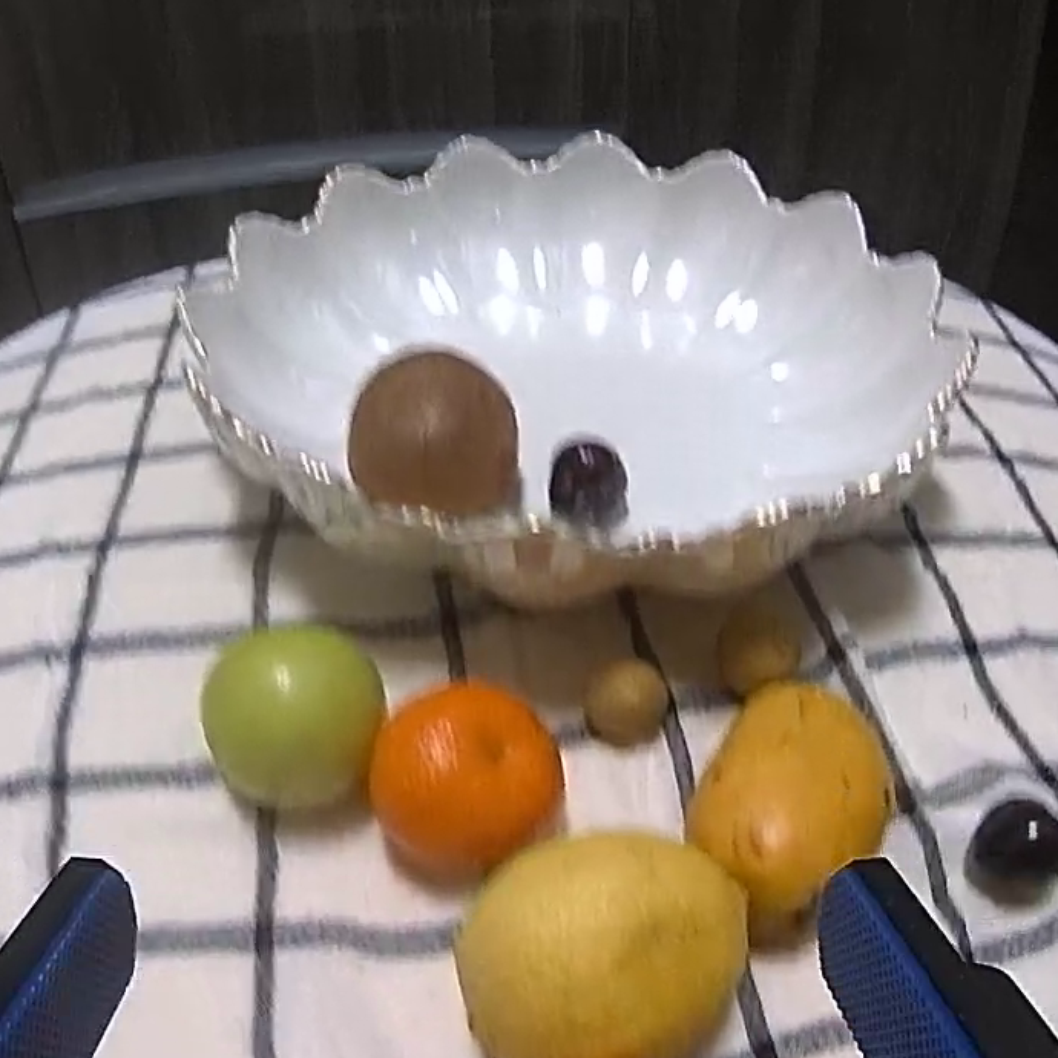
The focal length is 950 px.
**If the brown kiwi and the lemon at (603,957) were slid sideways until both sat on one line of sight from the camera, which would block the view of the other, the brown kiwi or the lemon?**
the lemon

**Loading items starting from the right side of the image, is the brown kiwi loaded after or before the lemon?**
after

**If a plate must go to the right of both the green apple and the lemon in the image, which one must it go beside, the lemon or the green apple?**
the lemon

**Under the rule 'ignore the lemon unless it is the farther of it and the brown kiwi from the lens', is the lemon ignored?**
yes

**Stitching this image onto the right end of a panorama, would the green apple sit nearer the stitch line than the far edge?**
yes

